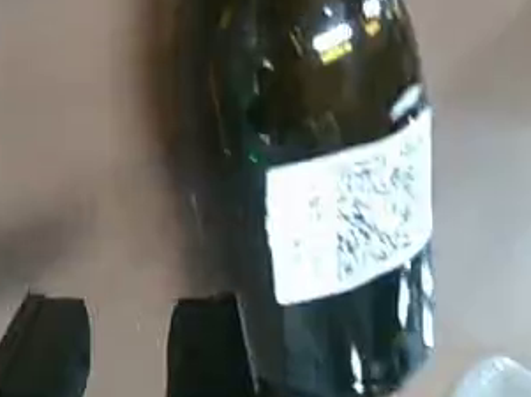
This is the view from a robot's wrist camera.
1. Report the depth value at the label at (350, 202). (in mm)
213 mm
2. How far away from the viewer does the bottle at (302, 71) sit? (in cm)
20.3 cm
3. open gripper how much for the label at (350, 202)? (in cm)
6.1 cm
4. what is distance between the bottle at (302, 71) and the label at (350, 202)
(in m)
0.044 m
